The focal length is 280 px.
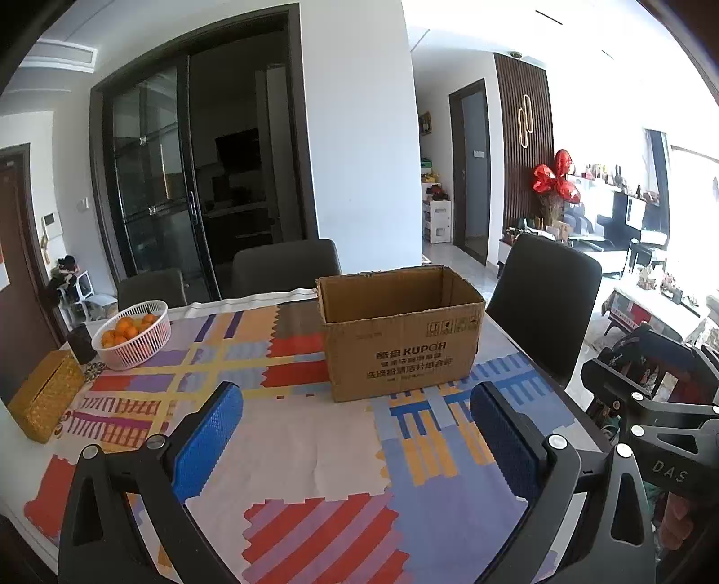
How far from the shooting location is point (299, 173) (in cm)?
134.8

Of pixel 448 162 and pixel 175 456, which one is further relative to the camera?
pixel 448 162

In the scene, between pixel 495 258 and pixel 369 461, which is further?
pixel 495 258

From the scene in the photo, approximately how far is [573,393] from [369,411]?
58.41 inches

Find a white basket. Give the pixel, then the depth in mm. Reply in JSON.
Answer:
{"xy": [135, 337], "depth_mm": 488}

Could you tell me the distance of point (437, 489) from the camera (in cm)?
27.0

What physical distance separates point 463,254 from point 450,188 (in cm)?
95.7

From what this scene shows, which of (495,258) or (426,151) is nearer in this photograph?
(495,258)

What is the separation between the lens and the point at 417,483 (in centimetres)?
28.3

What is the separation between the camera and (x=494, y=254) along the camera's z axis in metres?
2.619

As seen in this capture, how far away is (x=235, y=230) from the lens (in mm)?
3205

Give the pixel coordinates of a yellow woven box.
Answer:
(45, 400)

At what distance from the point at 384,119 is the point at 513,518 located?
162.9 centimetres

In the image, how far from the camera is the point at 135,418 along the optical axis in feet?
1.205

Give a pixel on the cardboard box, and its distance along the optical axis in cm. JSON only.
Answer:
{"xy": [400, 337], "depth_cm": 36.6}

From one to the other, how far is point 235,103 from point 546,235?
3.317 meters

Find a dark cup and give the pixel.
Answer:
(81,344)

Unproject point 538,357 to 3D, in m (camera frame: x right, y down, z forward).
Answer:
(0.599, 0.171, 0.756)

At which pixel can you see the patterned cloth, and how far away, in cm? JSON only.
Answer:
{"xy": [288, 449], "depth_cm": 34.2}

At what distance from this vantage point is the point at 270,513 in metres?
0.252

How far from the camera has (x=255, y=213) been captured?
3.132 metres

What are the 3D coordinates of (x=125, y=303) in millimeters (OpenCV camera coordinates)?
(-893, -7, 795)
